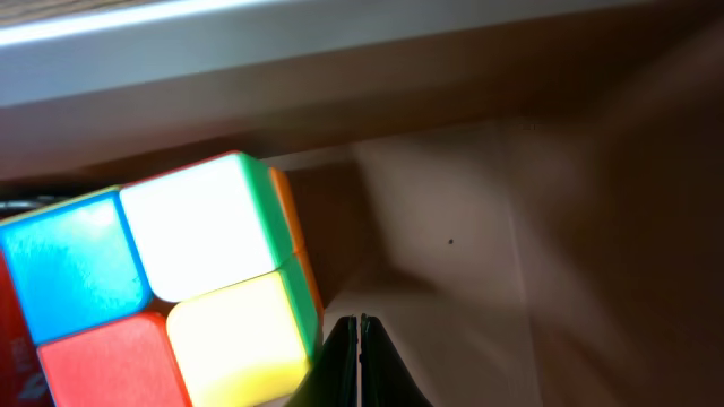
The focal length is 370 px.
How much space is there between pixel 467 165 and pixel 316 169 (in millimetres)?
53

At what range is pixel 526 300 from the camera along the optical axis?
130mm

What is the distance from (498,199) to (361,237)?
50 millimetres

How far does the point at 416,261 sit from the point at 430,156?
0.037 meters

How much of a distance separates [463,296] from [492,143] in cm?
5.5

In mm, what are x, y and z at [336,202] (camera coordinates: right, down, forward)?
(-9, -1, 127)

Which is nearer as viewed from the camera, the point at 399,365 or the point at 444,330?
the point at 399,365

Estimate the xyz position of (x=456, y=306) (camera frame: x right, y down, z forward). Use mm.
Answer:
(33, 36, 129)

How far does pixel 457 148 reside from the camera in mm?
128

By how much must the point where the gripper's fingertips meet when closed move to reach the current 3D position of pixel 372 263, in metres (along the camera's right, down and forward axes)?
(0.004, -0.013, 0.032)

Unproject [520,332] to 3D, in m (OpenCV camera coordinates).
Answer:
(0.056, 0.046, 0.130)

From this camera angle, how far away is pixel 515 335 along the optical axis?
13.0 centimetres

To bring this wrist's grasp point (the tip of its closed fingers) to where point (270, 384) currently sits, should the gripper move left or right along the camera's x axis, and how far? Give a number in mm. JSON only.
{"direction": "left", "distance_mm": 19}

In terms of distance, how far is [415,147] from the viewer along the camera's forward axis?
0.418ft

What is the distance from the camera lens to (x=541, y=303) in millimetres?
126

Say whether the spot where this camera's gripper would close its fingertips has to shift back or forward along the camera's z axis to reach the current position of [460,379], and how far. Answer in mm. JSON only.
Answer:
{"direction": "forward", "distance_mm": 34}

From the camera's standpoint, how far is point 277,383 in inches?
3.08

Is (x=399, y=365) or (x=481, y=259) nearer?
(x=399, y=365)

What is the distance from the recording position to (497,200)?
129 millimetres

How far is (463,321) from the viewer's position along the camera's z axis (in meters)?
0.129

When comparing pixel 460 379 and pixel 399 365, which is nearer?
pixel 399 365

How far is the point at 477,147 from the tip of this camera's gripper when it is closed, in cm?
7.5

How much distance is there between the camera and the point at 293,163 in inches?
4.96

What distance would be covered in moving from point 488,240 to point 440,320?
3.3 centimetres

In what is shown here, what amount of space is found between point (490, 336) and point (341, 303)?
5.4 centimetres
